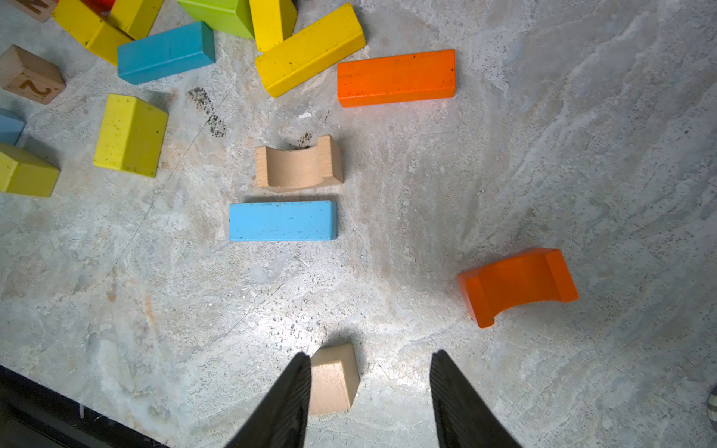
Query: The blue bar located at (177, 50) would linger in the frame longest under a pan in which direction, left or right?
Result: left
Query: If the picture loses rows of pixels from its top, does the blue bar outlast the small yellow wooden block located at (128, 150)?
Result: no
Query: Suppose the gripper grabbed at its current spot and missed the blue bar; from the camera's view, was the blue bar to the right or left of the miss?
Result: left
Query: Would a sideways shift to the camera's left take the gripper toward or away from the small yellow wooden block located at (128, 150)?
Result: toward
